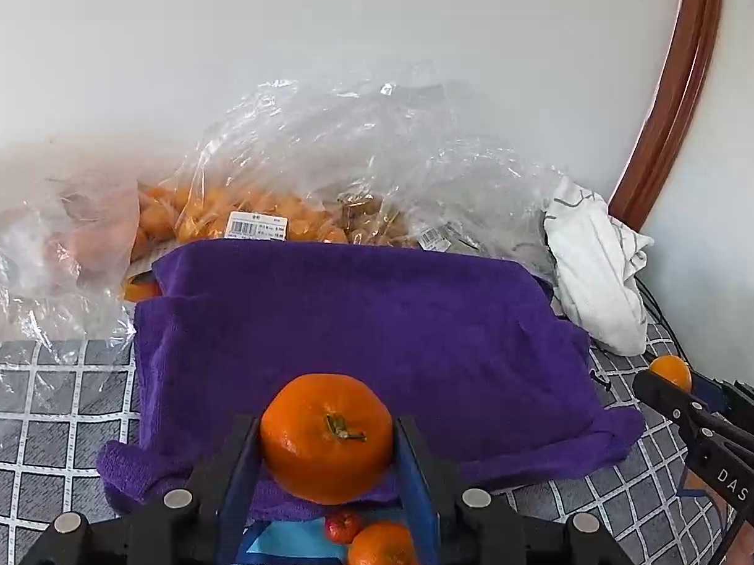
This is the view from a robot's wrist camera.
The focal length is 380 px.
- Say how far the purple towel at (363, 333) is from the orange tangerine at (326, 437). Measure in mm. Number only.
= 209
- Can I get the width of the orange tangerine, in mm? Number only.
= 38
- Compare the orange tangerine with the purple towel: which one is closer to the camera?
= orange tangerine
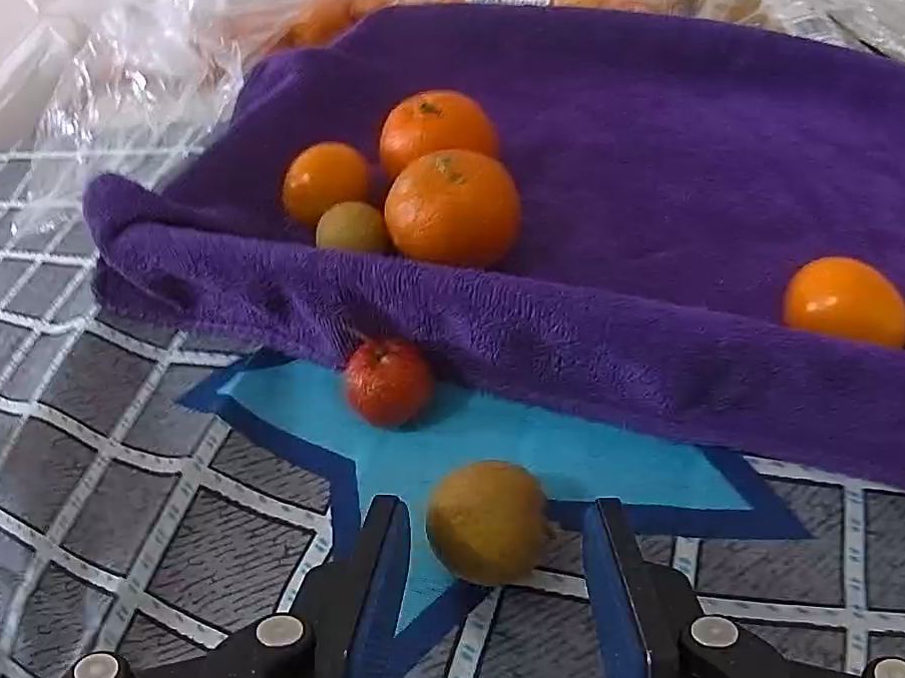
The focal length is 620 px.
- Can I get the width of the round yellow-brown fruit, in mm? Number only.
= 26
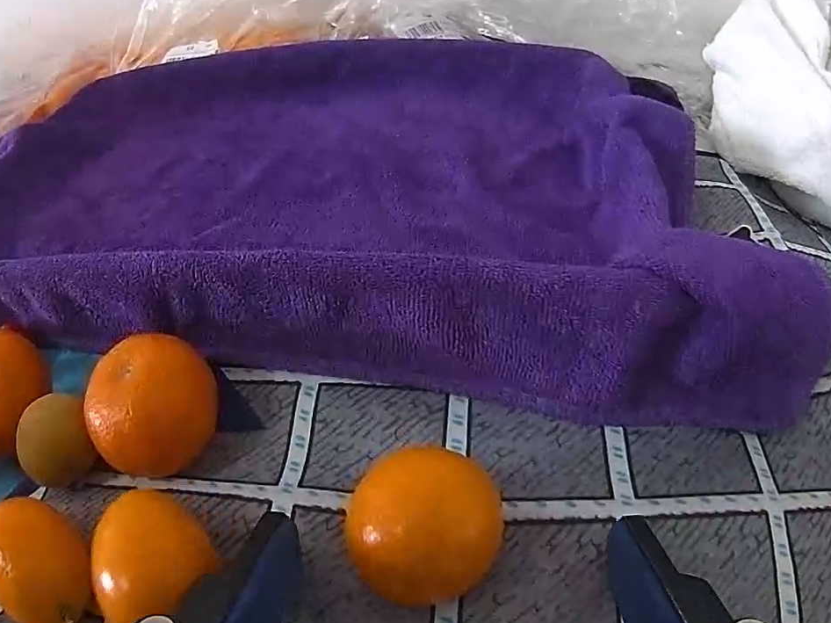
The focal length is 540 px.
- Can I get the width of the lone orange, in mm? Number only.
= 34
